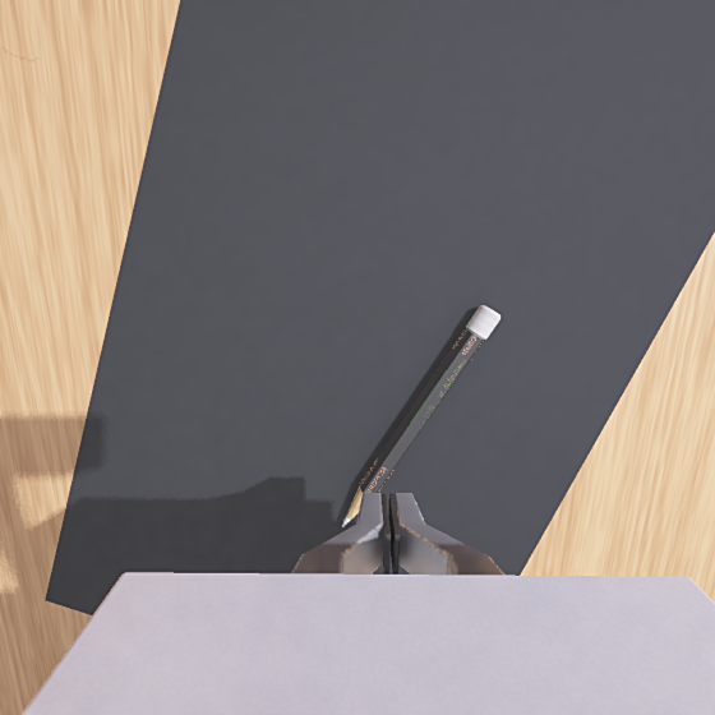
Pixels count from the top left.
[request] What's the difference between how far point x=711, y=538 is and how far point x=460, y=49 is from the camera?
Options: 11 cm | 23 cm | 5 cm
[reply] 5 cm
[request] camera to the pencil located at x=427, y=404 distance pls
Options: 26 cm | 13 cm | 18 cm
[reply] 18 cm
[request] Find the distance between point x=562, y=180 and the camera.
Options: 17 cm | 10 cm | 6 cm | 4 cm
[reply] 17 cm
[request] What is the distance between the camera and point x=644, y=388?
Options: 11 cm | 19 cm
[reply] 19 cm
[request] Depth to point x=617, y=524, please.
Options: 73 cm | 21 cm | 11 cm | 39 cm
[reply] 21 cm
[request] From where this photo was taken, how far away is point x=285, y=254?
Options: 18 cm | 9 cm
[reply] 18 cm
